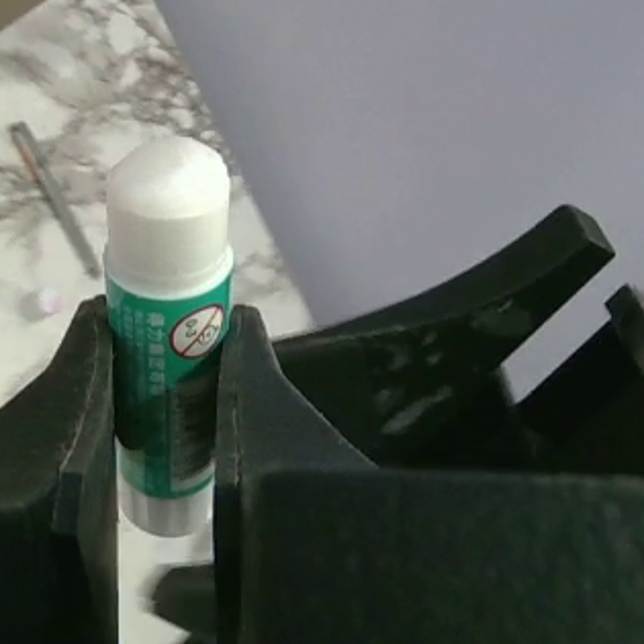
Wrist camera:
Input: Wider than 3.2 cm? I mean the white glue cap @ (170, 191).
Output: No.
Input: What's the range from the camera to the white glue cap @ (170, 191) (cm)? Digits only.
Output: 10.8
